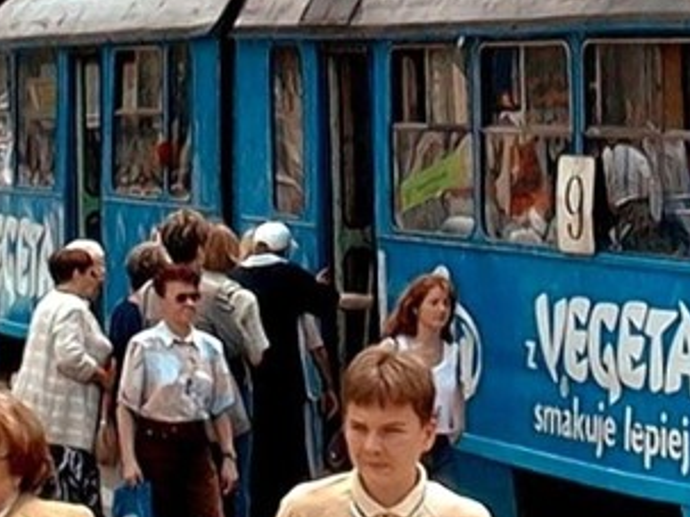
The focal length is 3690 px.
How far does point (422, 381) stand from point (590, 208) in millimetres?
7650

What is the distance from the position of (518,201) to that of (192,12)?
5138mm

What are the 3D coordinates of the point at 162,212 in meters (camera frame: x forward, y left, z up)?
(21.04, 1.03, 0.26)

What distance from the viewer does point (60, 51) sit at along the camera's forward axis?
23632 mm

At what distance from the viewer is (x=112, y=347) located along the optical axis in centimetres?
1520

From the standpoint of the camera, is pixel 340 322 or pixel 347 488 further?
pixel 340 322

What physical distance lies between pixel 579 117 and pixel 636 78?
18.0 inches

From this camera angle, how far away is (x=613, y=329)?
14668mm

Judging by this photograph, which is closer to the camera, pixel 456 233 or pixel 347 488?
pixel 347 488

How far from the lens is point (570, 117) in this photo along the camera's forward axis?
49.5 feet

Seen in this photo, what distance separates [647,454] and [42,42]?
1049cm

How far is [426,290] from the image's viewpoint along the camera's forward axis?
1475cm

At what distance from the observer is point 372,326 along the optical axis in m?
17.5

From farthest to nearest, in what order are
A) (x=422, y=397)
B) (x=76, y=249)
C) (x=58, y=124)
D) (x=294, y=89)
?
1. (x=58, y=124)
2. (x=294, y=89)
3. (x=76, y=249)
4. (x=422, y=397)

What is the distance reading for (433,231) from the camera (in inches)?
651

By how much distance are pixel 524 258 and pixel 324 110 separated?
266 centimetres

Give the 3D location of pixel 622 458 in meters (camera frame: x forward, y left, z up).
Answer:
(14.58, -1.10, -0.79)

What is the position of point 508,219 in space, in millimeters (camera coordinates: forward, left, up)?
(15735, -699, 165)

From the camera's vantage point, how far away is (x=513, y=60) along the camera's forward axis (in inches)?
620

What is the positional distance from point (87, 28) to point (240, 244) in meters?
6.39

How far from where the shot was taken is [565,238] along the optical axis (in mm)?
14990

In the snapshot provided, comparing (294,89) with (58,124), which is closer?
(294,89)

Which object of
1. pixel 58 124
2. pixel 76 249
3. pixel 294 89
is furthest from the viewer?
pixel 58 124
